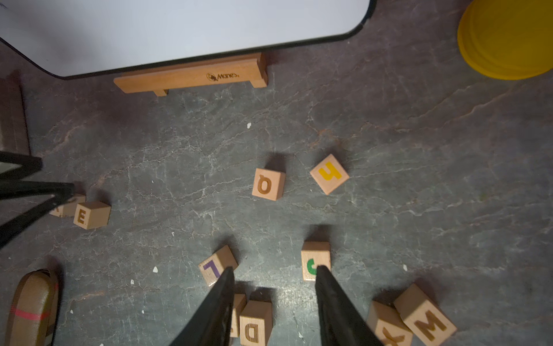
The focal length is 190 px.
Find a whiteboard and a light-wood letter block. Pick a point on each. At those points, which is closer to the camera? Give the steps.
Whiteboard: at (75, 37), depth ≈ 21.8 cm
Light-wood letter block: at (423, 317), depth ≈ 17.4 cm
Depths: 17.4 < 21.8
Closer to the camera: light-wood letter block
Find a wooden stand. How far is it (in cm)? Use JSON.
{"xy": [242, 67], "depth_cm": 19.8}
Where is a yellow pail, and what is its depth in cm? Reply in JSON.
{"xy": [500, 23], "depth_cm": 15.6}
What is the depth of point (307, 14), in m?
0.17
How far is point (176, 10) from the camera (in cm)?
18.1
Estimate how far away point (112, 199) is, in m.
0.32
